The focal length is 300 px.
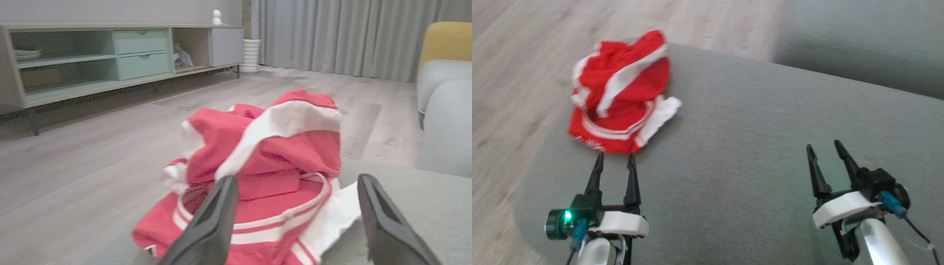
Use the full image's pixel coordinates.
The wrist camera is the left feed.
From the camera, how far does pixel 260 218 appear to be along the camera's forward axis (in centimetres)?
23.7

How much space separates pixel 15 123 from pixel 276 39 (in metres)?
2.876

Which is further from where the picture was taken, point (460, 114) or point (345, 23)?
point (345, 23)

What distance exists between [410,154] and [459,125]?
648 mm

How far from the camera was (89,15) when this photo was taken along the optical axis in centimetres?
211.6

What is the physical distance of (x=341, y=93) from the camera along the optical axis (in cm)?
254.0

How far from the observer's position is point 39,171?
4.163 ft

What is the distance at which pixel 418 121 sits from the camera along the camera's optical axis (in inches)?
69.99

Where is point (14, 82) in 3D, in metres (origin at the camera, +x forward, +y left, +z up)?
(1.504, 0.955, 0.213)

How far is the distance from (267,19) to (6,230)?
3.543 m

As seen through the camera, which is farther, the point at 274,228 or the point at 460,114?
the point at 460,114

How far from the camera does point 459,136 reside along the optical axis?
2.176 feet

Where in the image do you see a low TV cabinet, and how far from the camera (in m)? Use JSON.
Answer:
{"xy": [88, 56], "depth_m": 1.898}

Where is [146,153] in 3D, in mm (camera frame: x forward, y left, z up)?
(1411, 382, -96)

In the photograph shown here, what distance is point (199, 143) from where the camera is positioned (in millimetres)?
284

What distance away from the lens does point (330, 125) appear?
34.2 cm

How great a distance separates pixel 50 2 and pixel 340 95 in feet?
6.657

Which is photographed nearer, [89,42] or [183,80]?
[89,42]
